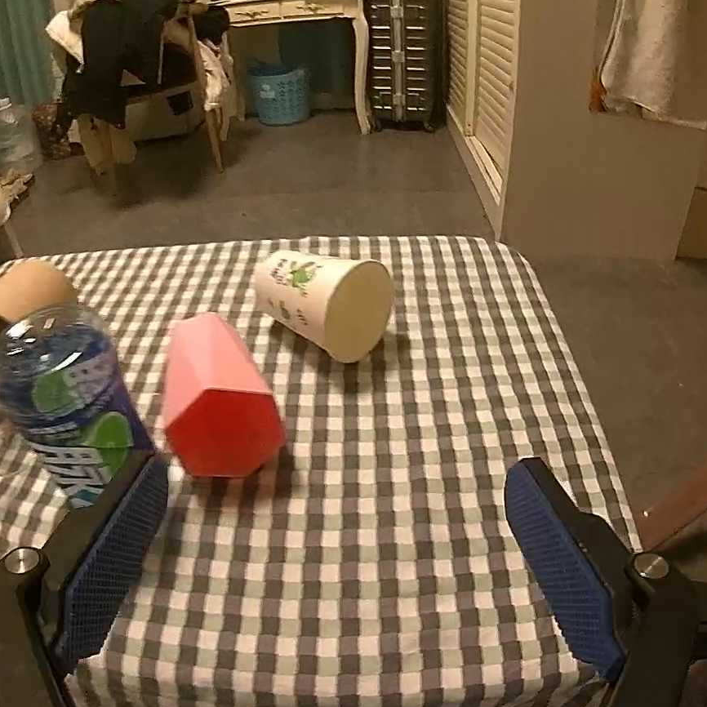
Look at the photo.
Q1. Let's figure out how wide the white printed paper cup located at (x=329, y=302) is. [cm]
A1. 6.0 cm

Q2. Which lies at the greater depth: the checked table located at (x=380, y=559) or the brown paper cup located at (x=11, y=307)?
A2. the brown paper cup

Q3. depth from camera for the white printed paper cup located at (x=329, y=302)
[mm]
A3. 310 mm

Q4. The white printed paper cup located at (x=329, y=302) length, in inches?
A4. 3.8 in

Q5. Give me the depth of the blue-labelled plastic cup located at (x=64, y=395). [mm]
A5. 204 mm

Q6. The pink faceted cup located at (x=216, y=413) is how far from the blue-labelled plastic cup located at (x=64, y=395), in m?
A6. 0.079 m

